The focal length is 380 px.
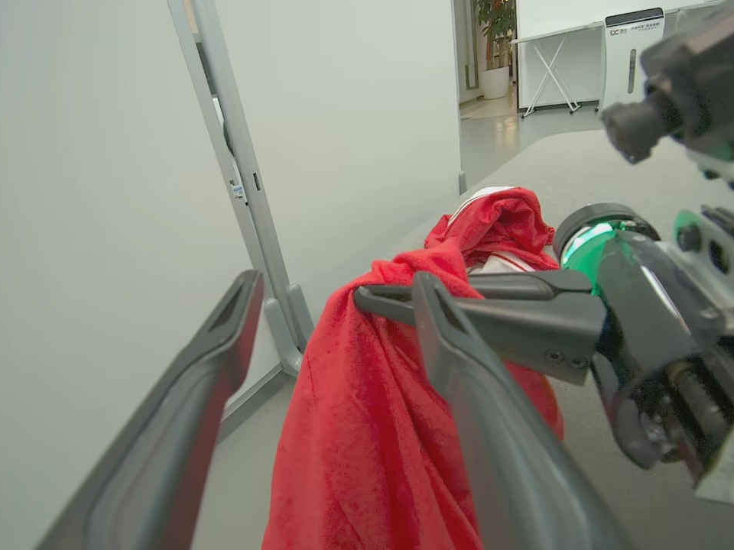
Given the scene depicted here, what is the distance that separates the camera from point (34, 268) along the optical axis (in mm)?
430

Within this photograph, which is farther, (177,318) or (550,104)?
(550,104)

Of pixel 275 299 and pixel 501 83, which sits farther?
pixel 501 83

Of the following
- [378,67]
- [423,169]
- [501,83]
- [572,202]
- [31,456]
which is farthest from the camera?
[501,83]

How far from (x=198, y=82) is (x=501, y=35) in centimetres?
440.8

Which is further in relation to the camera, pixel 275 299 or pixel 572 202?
pixel 275 299

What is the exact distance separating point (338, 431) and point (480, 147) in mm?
2987

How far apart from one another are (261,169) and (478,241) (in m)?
0.440

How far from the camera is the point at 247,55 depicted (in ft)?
2.054

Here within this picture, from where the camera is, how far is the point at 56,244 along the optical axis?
1.467 ft

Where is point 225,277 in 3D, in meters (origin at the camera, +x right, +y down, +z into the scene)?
(-0.258, 0.005, 0.666)

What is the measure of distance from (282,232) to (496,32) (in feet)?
14.332

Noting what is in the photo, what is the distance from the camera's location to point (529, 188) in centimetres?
71.7

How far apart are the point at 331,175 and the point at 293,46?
27.1cm

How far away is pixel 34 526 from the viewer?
1.532 ft

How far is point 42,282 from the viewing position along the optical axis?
44.0 centimetres

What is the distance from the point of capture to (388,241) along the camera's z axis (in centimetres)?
107.7

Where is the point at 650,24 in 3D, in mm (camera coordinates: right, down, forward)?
(1591, -1406, 2145)

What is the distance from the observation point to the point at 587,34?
2884 mm

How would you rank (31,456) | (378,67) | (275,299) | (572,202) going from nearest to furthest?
(31,456) < (572,202) < (275,299) < (378,67)

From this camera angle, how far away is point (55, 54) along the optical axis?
41.1 centimetres

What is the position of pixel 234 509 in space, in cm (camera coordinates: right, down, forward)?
(-21.9, 39.3, 60.9)

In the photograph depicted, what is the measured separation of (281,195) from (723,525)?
0.735m
